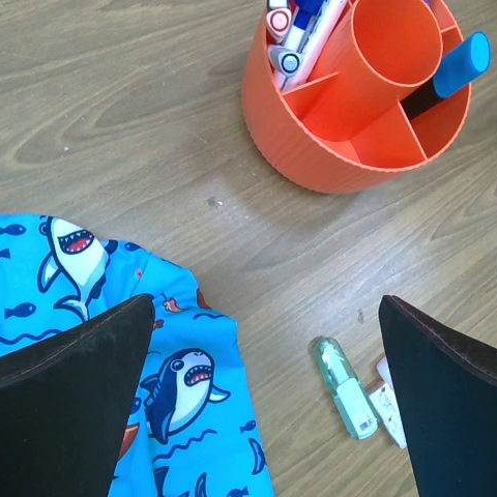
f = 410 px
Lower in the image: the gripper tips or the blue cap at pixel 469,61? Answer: The gripper tips.
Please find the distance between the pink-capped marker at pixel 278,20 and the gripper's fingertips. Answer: Approximately 14.1 centimeters.
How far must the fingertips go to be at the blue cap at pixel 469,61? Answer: Approximately 19.5 centimeters.
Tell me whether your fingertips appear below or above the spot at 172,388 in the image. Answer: Above.
